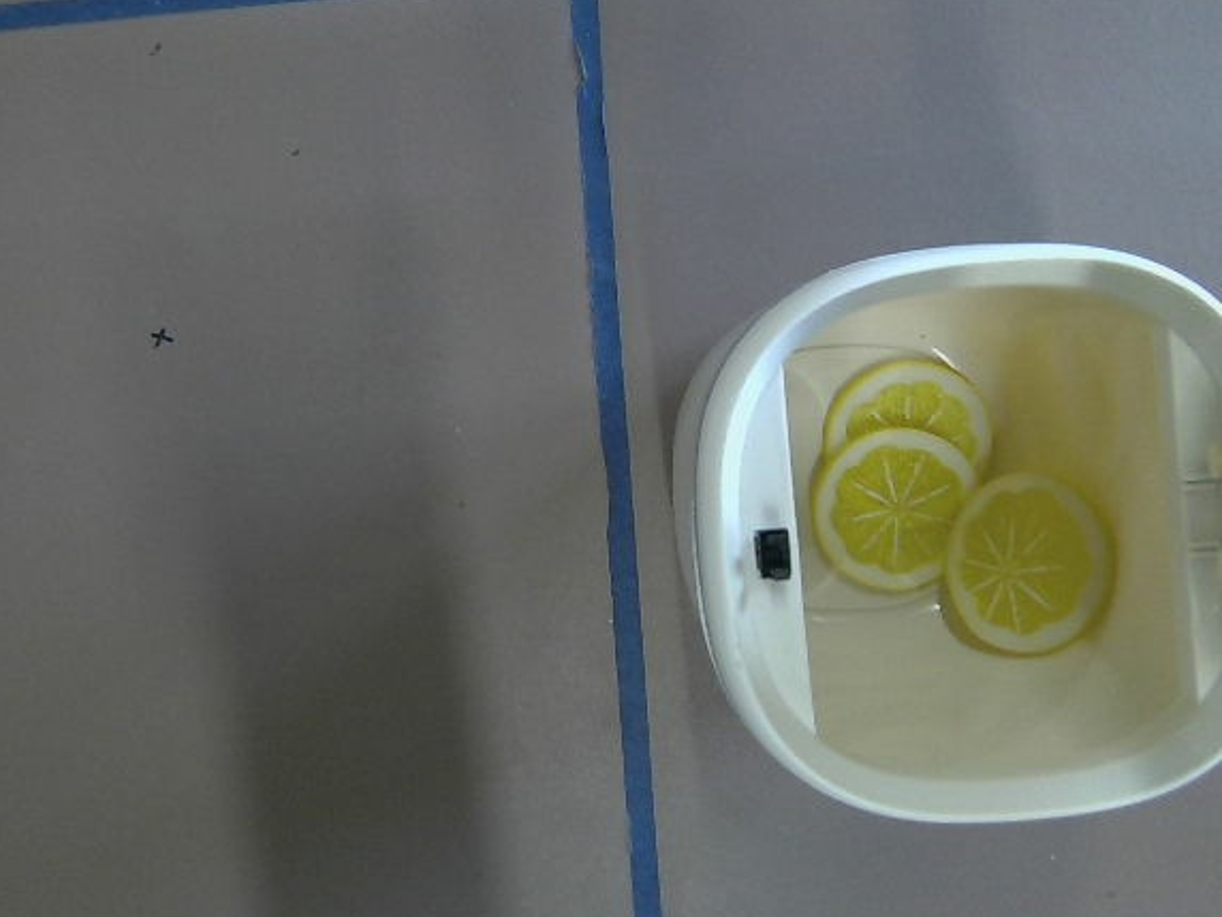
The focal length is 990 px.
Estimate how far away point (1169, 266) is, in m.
0.354
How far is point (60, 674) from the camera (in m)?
0.377
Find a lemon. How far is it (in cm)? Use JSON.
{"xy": [891, 490], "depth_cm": 35.3}
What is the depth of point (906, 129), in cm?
35.7
